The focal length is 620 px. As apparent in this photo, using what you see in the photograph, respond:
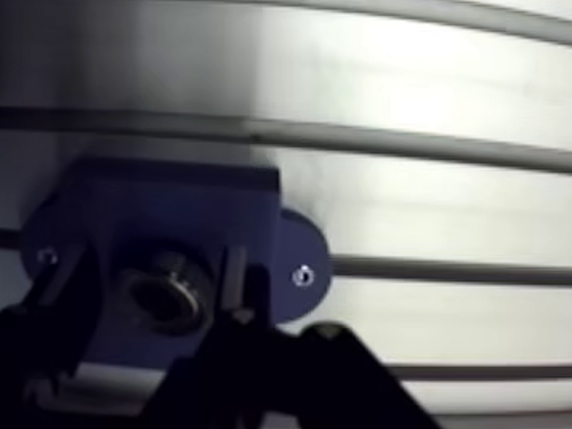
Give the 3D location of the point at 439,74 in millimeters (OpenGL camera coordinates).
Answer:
(55, 49, -209)

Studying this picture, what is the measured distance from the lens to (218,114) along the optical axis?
8.36 inches

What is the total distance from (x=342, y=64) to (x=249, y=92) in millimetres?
33

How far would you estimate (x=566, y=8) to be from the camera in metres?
0.20

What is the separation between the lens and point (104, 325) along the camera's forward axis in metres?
0.21

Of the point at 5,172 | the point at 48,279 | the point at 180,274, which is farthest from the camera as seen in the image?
the point at 5,172

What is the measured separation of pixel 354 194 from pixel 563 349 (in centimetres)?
12.7

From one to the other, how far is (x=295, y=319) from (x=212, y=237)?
0.06 metres

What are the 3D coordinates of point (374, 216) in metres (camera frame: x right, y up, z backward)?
(0.033, -0.001, -0.229)

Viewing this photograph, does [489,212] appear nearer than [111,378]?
Yes

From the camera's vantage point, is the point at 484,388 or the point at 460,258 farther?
the point at 484,388

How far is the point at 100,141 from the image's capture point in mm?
214

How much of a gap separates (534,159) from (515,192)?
0.02 metres

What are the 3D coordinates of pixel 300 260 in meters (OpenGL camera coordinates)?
(0.005, -0.017, -0.225)

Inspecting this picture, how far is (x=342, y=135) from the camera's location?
222mm

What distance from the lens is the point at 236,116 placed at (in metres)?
0.21

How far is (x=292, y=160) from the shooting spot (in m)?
0.22

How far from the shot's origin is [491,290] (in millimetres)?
243

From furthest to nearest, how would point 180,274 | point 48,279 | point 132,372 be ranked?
1. point 132,372
2. point 180,274
3. point 48,279

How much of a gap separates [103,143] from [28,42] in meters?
0.05

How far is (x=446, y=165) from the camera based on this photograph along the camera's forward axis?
222 millimetres

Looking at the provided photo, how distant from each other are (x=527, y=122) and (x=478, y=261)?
5.9 cm

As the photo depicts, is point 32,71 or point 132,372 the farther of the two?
point 132,372
